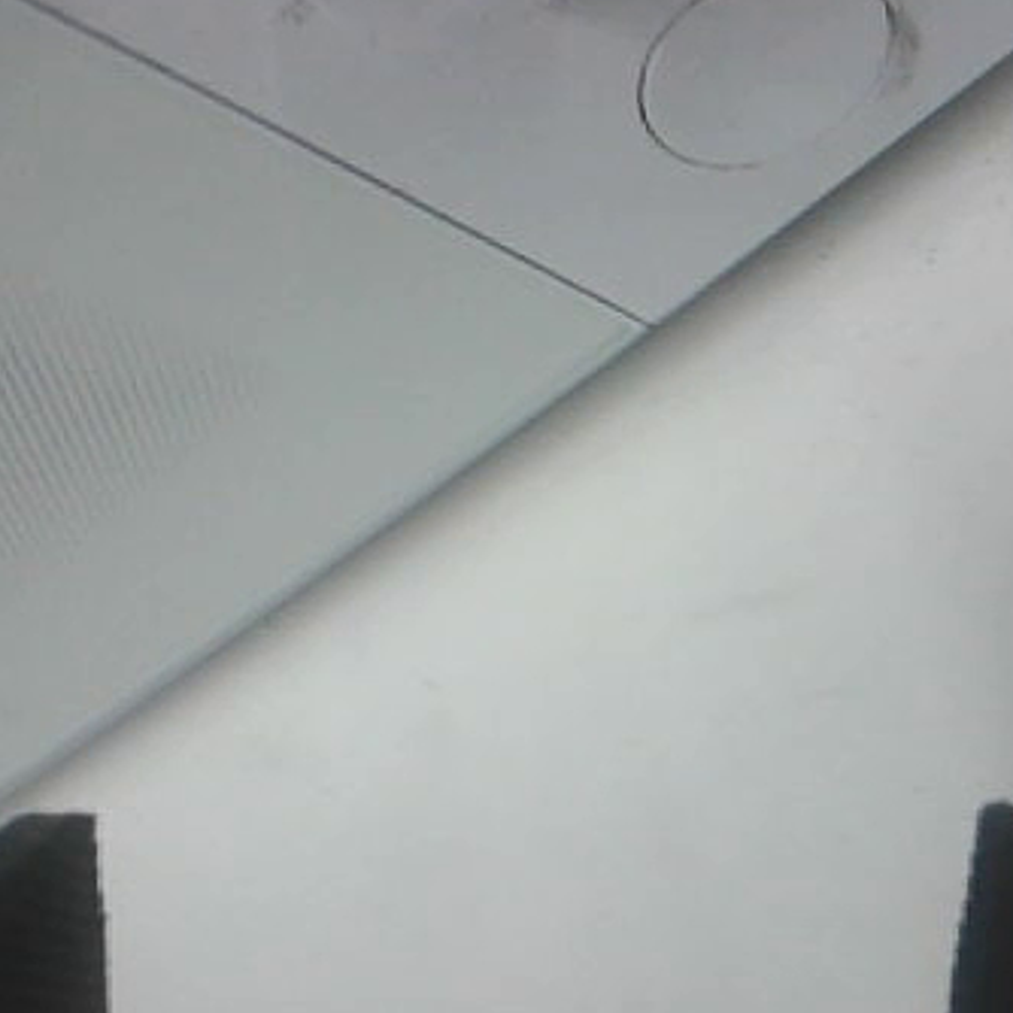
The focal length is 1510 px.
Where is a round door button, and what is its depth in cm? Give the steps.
Position in the image: (768, 59)
Opposite edges: (647, 111), (885, 13)
Size in pixels = √((885 − 647)² + (111 − 13)²) = 257 px
Physical size ≈ 3.5 cm
Depth = focal length × physical size ÷ size in pixels = 1510 × 3.5 ÷ 257 = 20.6 cm
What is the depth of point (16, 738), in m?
0.35
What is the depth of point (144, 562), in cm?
30.0
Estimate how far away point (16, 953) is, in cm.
10.1
